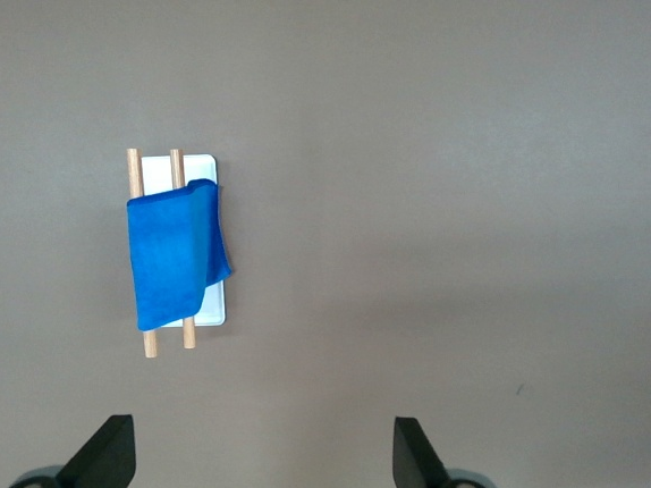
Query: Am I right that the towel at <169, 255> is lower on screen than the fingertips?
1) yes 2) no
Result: 2) no
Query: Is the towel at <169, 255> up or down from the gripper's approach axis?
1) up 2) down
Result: 1) up
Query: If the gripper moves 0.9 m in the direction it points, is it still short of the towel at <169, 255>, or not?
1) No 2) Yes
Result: 1) No
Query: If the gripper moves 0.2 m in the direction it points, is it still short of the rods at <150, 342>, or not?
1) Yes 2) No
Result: 1) Yes
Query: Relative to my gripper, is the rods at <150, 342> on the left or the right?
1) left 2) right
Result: 1) left
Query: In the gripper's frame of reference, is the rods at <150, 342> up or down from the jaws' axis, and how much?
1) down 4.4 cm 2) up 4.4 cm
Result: 1) down 4.4 cm
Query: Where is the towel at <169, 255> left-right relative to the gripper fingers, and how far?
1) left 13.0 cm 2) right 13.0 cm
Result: 1) left 13.0 cm
